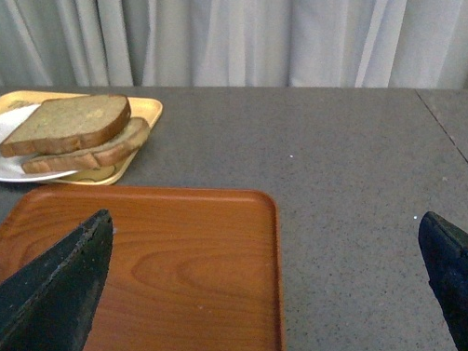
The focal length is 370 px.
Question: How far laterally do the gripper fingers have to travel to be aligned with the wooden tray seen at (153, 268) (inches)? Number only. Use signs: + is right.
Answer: -4

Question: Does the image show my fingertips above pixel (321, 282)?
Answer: yes

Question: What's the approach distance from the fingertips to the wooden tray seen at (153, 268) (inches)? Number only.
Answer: 7

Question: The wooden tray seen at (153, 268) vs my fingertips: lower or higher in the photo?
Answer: lower

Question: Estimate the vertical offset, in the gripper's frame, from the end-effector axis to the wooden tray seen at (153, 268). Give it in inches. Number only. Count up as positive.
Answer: -9

